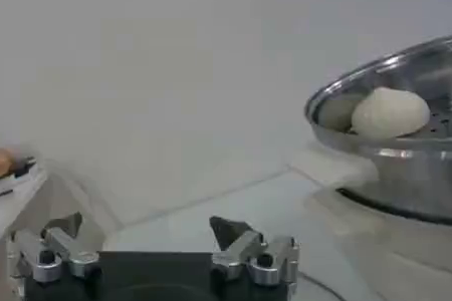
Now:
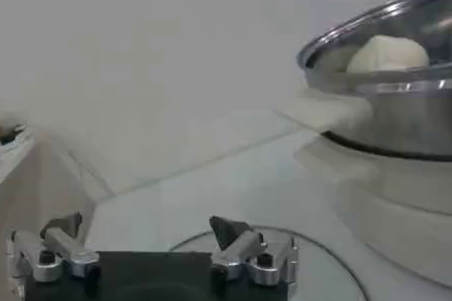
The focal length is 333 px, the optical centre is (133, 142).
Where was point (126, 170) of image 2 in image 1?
[135, 202]
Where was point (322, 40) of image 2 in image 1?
[327, 91]
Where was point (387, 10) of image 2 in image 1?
[387, 63]
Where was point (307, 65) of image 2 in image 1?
[313, 118]
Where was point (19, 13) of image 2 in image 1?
[35, 52]
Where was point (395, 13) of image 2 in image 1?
[394, 66]
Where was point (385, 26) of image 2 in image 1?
[386, 77]
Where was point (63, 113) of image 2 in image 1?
[75, 147]
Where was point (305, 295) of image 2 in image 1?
out of view
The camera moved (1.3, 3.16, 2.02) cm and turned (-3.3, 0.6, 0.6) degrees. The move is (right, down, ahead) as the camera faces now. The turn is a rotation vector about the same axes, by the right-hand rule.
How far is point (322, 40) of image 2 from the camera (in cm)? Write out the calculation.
Same point in image 1: (327, 91)
Lens distortion: small
With the camera's turn undone = (327, 91) rotated by (3.3, -0.6, -0.6) degrees = (324, 70)
Shift in y = 70 - 40 = 30 px
Pixels from centre = 70 - 142 = -72 px
Depth = (focal length * move down - pixels from centre * move ahead) / shift = (333 * 3.16 - (-72) * 2.02) / 30 = (1052.28 - (-145.44)) / 30 = 1197.72 / 30 = 39.9 cm
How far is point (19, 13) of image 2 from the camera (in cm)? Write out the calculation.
Same point in image 1: (35, 52)
Lens distortion: small
With the camera's turn undone = (35, 52) rotated by (3.3, -0.6, -0.6) degrees = (28, 32)
Shift in y = 32 - 13 = 19 px
Pixels from centre = 32 - 142 = -110 px
Depth = (focal length * move down - pixels from centre * move ahead) / shift = (333 * 3.16 - (-110) * 2.02) / 19 = (1052.28 - (-222.2)) / 19 = 1274.48 / 19 = 67.1 cm
